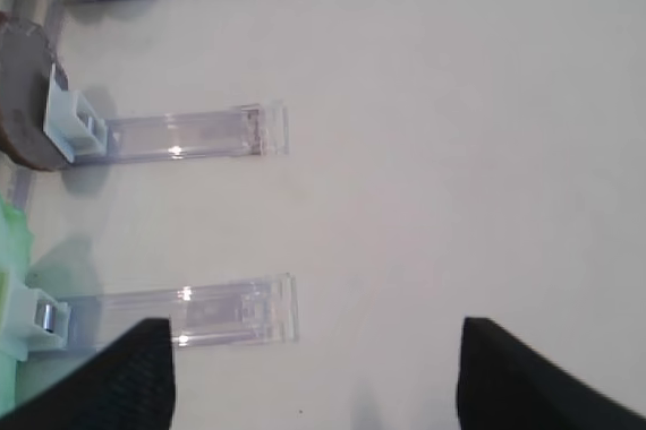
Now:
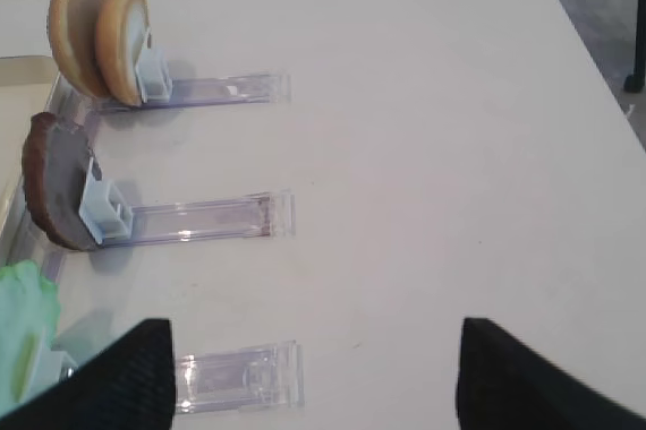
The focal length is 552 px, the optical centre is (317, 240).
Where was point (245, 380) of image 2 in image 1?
[237, 314]
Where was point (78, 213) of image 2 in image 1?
[43, 129]
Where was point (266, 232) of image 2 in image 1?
[257, 151]
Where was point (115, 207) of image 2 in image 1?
[85, 121]
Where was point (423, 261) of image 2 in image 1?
[428, 185]
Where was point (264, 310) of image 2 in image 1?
[255, 239]
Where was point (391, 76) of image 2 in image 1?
out of view
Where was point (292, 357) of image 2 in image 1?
[286, 289]
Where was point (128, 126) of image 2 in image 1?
[95, 19]
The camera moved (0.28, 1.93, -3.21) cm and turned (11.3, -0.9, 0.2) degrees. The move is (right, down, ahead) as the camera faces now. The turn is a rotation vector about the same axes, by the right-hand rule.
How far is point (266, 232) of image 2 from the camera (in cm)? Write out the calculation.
Same point in image 1: (257, 151)
Lens distortion: small
With the camera's turn undone = (257, 151) rotated by (-11.3, 0.9, -0.2) degrees = (266, 261)
Parallax in y = 261 - 232 = 29 px
Pixels from centre = 261 - 240 = 21 px
Depth = (focal length * move down - pixels from centre * move ahead) / parallax = (552 * 1.93 - 21 * (-3.21)) / 29 = (1065.36 - (-67.41)) / 29 = 1132.77 / 29 = 39.1 cm
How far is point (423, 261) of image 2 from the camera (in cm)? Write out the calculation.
Same point in image 1: (428, 185)
Lens distortion: small
With the camera's turn undone = (428, 185) rotated by (-11.3, 0.9, -0.2) degrees = (437, 294)
Parallax in y = 294 - 261 = 33 px
Pixels from centre = 294 - 240 = 54 px
Depth = (focal length * move down - pixels from centre * move ahead) / parallax = (552 * 1.93 - 54 * (-3.21)) / 33 = (1065.36 - (-173.34)) / 33 = 1238.7 / 33 = 37.5 cm
